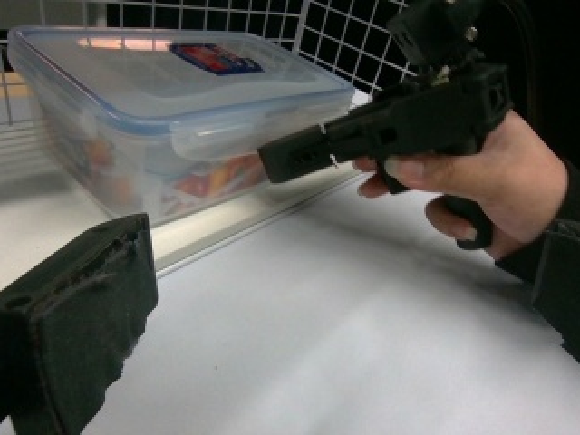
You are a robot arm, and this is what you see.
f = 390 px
Q: At what distance from the camera does the box @ [169, 100] appear?
a) 4.8 inches
b) 8.2 inches
c) 23.6 inches
d) 13.9 inches
A: b
Q: How far back from the lens is the spot at pixel [486, 113]?
a) 4.9 inches
b) 17.3 inches
c) 11.4 inches
d) 7.5 inches
A: d
Q: What distance separates the box @ [169, 100] from the spot at pixel [486, 113]?
a) 29.6 inches
b) 3.0 inches
c) 6.4 inches
d) 13.7 inches
A: c
Q: Is the spot at pixel [461, 91] nearer than 10 inches to the camera or not?
a) No
b) Yes
A: b
Q: The spot at pixel [260, 327] — depth?
a) 8.0 inches
b) 4.5 inches
A: a
Q: How far is the spot at pixel [254, 49] away from the spot at pixel [461, 91]?
a) 7.0 inches
b) 11.2 inches
c) 4.4 inches
d) 2.8 inches
A: a
